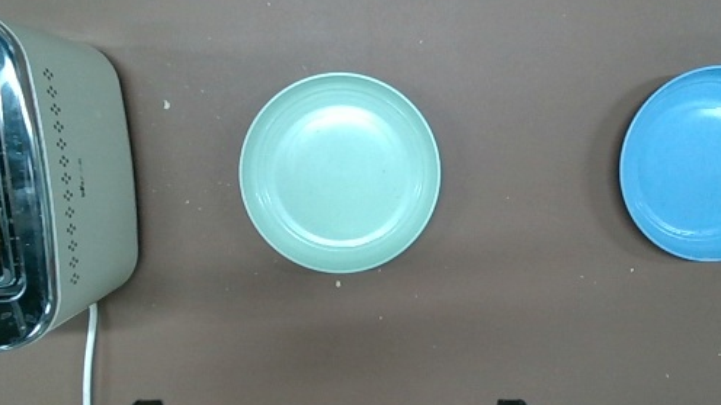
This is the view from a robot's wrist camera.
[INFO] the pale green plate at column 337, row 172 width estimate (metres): 0.20
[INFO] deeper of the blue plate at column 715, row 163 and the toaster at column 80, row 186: blue plate
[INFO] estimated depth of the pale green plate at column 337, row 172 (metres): 0.57
